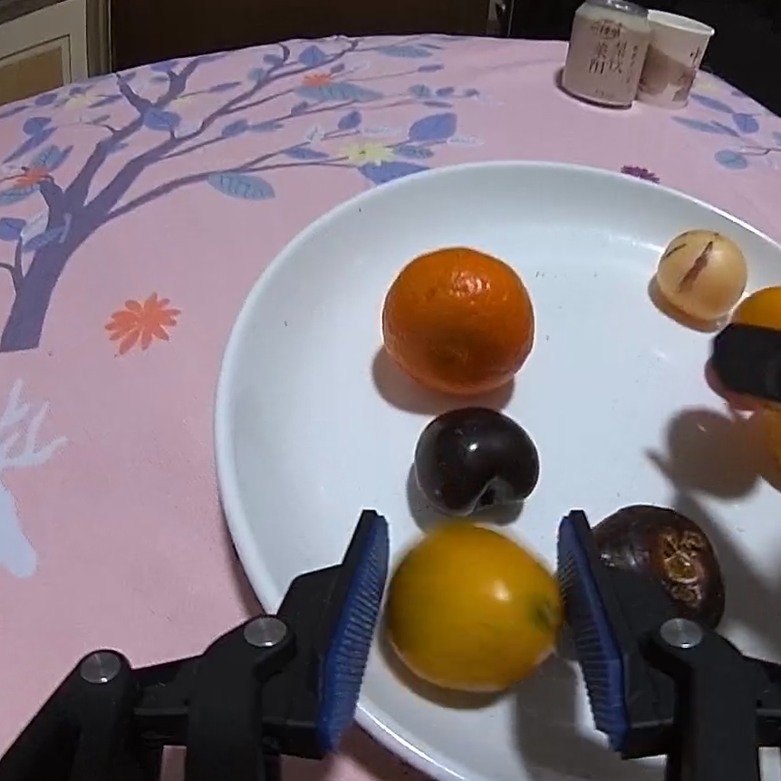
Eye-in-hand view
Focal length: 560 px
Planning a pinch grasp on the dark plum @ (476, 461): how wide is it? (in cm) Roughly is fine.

3 centimetres

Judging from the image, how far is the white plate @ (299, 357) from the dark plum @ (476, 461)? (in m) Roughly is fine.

0.07 metres

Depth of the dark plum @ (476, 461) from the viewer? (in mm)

138 millimetres

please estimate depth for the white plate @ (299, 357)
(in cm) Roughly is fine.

17 centimetres

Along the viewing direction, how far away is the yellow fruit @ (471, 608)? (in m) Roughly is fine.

0.10 metres

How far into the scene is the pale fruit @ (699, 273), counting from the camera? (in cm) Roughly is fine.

21 centimetres

